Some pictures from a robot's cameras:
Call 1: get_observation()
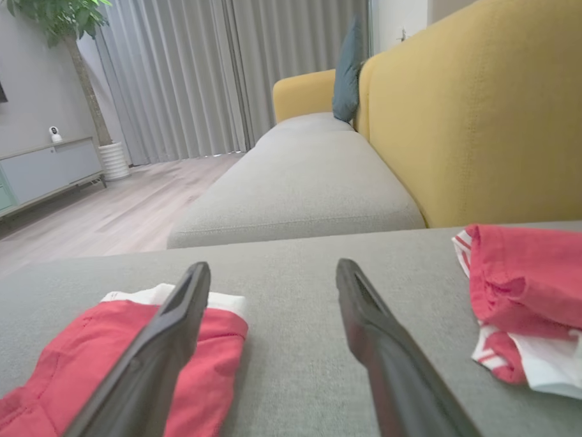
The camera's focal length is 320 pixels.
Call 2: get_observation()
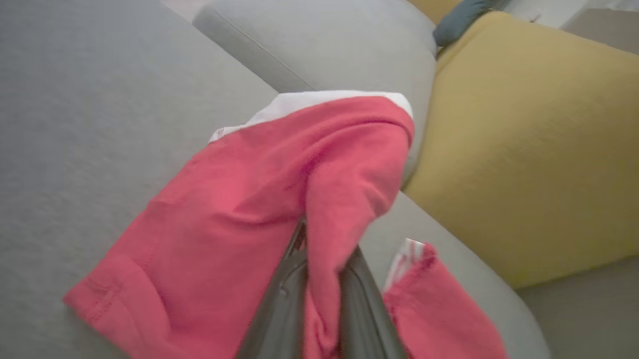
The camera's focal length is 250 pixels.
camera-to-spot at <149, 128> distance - 19.9 centimetres
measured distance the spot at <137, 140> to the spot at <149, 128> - 1.6 centimetres
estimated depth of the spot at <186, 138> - 21.2 centimetres
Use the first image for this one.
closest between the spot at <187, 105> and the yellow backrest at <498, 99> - The yellow backrest at <498, 99>
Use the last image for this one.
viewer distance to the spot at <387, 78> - 64.1 centimetres
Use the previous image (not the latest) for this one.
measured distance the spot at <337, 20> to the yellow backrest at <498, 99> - 337.5 centimetres
